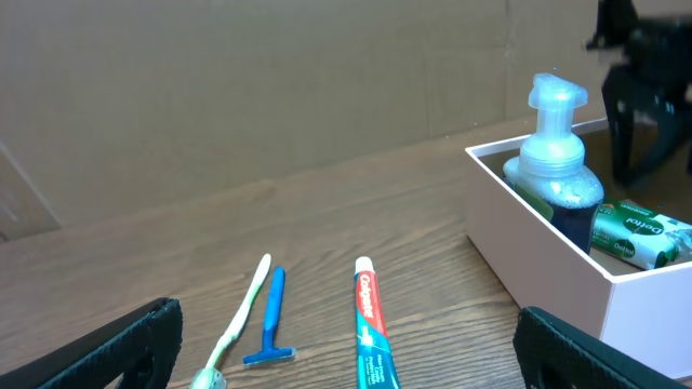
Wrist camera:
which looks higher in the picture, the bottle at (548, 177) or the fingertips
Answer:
the bottle at (548, 177)
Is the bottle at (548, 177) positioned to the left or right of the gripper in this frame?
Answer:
right
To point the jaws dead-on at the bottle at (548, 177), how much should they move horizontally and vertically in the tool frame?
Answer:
0.147 meters to the right / 0.028 meters down
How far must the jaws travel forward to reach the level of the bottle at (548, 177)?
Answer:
roughly 0.163 meters
